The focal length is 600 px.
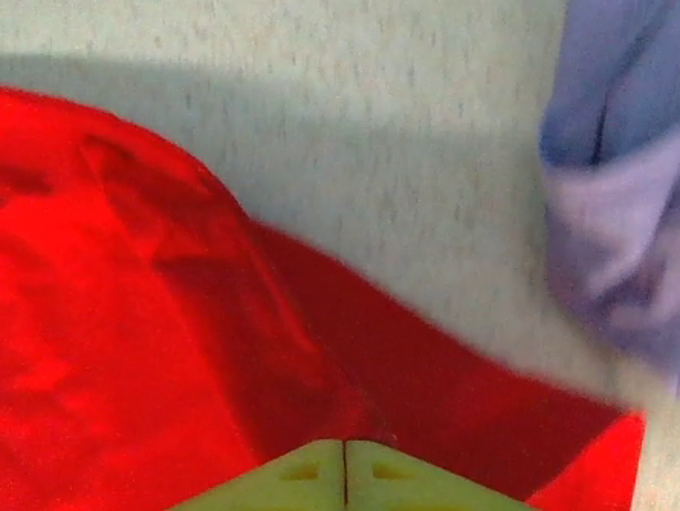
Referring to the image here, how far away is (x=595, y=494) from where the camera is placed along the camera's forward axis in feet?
0.662

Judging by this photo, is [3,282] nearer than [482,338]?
No

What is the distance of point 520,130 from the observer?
25.5 centimetres

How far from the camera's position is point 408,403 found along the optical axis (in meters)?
0.216

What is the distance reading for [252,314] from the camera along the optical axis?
9.40 inches

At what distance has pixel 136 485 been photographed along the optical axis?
250 mm

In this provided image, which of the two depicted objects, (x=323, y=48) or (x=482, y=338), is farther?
(x=323, y=48)

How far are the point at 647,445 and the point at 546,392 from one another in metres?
0.040

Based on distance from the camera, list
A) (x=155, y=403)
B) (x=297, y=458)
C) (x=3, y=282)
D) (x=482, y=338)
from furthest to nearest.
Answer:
1. (x=3, y=282)
2. (x=155, y=403)
3. (x=482, y=338)
4. (x=297, y=458)

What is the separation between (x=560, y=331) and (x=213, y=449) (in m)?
0.148

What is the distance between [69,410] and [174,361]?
53 millimetres

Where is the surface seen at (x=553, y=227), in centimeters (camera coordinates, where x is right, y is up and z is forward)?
(6.7, 0.9, 18.6)

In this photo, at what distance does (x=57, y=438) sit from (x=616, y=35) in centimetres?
26.7

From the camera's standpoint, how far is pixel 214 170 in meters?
0.281

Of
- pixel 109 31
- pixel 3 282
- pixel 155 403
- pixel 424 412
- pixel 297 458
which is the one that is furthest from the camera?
pixel 109 31

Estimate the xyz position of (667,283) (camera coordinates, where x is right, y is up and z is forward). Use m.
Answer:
(0.096, -0.008, 0.174)

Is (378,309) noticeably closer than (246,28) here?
Yes

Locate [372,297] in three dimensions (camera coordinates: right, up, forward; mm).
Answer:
(13, -17, 247)

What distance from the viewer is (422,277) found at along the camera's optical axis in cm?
24.8

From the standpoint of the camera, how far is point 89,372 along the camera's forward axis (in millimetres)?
266

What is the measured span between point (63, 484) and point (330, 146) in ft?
0.616

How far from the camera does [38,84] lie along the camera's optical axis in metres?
0.315
